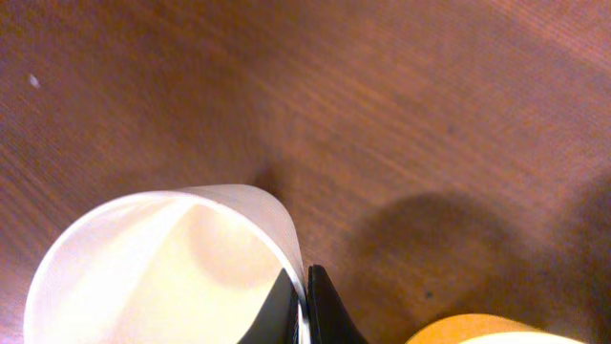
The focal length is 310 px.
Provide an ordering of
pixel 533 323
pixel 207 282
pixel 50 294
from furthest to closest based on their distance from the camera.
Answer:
pixel 533 323 > pixel 207 282 > pixel 50 294

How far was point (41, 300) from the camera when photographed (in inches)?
3.54

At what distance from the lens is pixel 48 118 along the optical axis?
19.6 centimetres

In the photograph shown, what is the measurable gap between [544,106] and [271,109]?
0.511 feet

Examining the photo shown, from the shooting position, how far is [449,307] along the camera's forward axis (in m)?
0.172

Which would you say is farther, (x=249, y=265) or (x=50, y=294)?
(x=249, y=265)

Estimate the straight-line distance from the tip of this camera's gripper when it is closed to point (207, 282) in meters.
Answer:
0.072

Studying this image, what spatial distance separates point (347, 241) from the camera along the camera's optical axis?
0.178 metres

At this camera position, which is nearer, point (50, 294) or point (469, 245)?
point (50, 294)

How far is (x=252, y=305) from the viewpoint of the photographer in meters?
0.147

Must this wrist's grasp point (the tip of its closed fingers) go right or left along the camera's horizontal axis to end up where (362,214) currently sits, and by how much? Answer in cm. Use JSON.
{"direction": "right", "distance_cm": 3.3}

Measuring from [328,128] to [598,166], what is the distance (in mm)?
150

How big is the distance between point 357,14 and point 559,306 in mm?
200

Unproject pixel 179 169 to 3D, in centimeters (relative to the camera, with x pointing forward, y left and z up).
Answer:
(18.8, 7.7, 0.2)

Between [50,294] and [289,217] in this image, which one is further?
[289,217]

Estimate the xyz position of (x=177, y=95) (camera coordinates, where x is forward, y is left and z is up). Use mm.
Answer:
(190, 80, 48)

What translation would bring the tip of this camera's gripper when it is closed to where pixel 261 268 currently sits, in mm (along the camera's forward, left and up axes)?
(62, 22, -15)

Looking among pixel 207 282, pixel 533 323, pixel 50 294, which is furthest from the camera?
pixel 533 323

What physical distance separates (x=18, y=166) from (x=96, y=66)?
0.082 meters

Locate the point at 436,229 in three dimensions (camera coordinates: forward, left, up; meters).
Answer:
(0.174, -0.074, -0.032)

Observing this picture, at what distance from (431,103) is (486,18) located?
0.194ft

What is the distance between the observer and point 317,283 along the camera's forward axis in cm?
7.9

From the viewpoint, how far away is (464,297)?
0.563 feet

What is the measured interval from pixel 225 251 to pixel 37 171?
142 mm

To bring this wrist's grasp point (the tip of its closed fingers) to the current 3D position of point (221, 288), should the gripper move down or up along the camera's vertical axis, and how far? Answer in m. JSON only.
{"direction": "down", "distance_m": 0.022}

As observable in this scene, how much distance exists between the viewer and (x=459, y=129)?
176 mm

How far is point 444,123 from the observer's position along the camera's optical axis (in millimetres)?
177
